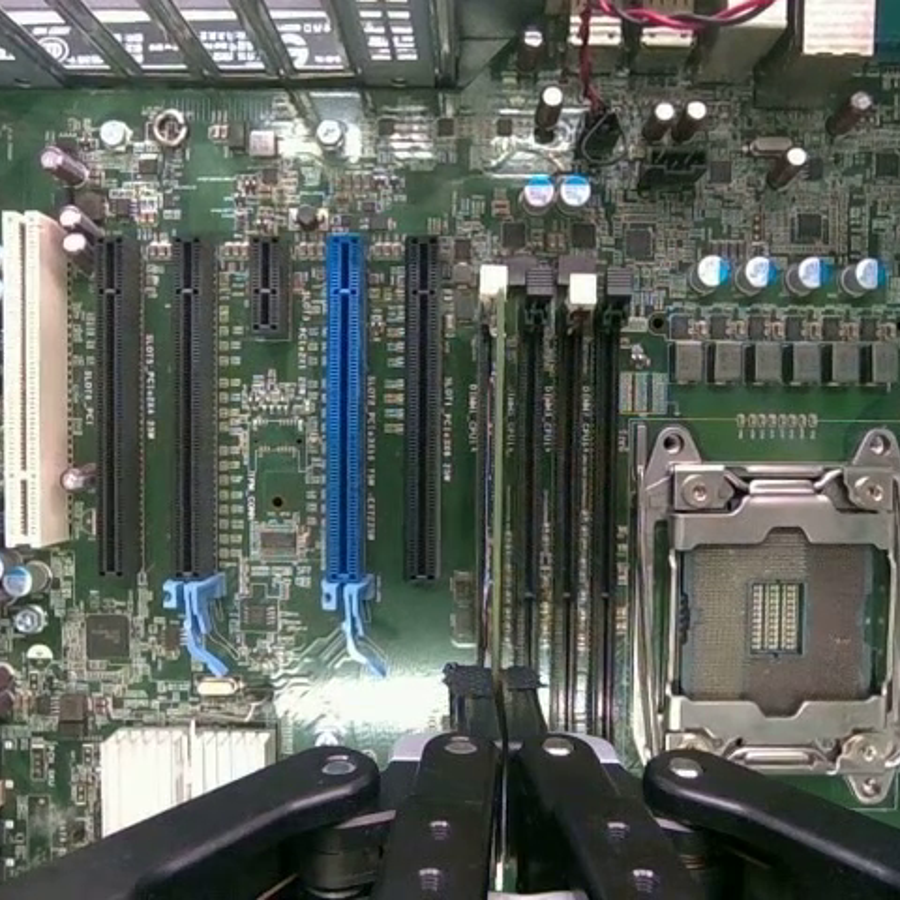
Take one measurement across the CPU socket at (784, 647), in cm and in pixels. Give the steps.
True size: about 8.3 cm
Opposite edges: (783, 770), (786, 463)
Size in the image = sqrt((786 - 783)^2 + (770 - 463)^2) = 307 px
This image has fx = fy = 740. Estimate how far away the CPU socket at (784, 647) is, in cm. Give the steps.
Distance = focal length * true size / size in the image = 740 * 8.3 / 307 = 20.0 cm
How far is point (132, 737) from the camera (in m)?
0.197
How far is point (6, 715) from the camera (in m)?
0.203
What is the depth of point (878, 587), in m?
0.198
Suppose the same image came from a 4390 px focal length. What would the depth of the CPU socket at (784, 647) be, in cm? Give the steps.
Distance = focal length * true size / size in the image = 4390 * 8.3 / 307 = 118.7 cm
